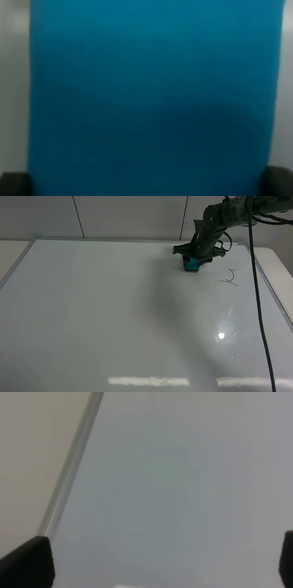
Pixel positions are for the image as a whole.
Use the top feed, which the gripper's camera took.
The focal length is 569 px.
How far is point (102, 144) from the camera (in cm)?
11.0
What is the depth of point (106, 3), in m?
0.106
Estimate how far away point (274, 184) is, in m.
0.109
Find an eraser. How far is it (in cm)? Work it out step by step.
Position in the image: (158, 75)
Opposite edges: (30, 82), (276, 85)
Span in pixels = sqrt((276 - 30)^2 + (85 - 82)^2) = 246 px
True span: about 4.7 cm
Distance from the camera = focal length * true span / span in pixels = 569 * 4.7 / 246 = 10.9 cm
